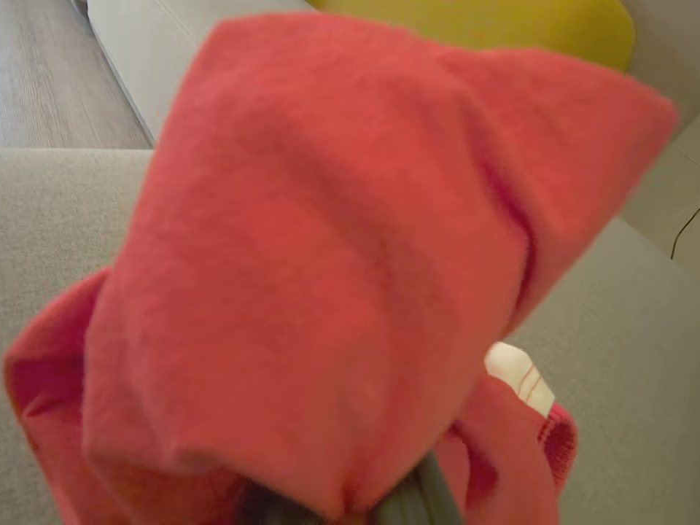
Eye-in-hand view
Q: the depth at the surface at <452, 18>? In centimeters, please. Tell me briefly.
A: The estimated depth of the surface at <452, 18> from the camera is 74.2 centimeters.
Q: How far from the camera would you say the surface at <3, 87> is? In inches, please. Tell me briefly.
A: In camera coordinates, the surface at <3, 87> has a depth of 34.1 inches.
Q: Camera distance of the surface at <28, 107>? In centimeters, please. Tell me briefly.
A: The range from the camera to the surface at <28, 107> is 84.8 centimeters.
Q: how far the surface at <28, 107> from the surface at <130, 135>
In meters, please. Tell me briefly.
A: The surface at <130, 135> lies at a distance from the surface at <28, 107> of about 0.244 meters.
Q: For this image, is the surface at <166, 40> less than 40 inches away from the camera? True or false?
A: true
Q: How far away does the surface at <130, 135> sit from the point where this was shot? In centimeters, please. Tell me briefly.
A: The estimated depth of the surface at <130, 135> from the camera is 90.2 centimeters.
